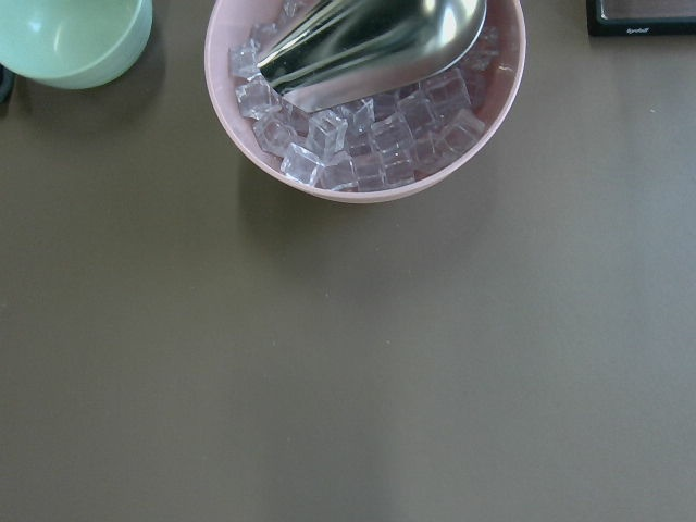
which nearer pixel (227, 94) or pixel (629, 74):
pixel (227, 94)
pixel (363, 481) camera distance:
35.6 centimetres
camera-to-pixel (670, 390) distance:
34.7 centimetres
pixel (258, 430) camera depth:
36.9 centimetres
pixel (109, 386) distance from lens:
38.4 centimetres
